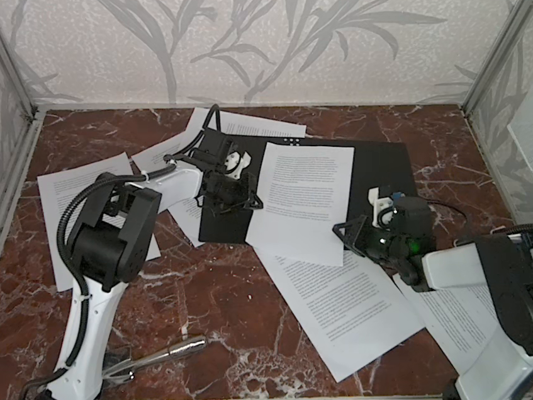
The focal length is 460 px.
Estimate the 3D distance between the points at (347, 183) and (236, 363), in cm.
44.8
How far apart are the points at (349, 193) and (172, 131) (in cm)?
46.7
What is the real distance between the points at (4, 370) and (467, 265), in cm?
78.8
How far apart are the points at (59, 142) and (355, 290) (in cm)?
78.1
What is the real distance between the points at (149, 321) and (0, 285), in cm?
31.3
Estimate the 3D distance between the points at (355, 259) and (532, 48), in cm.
62.8
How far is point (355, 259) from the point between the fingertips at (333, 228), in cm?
7.6
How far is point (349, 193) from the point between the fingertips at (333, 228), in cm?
8.9
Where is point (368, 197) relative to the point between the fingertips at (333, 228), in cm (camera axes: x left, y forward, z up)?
-6.3, -3.7, 7.0
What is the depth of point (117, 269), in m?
0.595
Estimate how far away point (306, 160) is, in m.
1.107
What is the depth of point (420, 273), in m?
0.742
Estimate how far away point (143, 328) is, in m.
0.872
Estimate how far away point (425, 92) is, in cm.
126.4
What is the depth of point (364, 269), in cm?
94.9
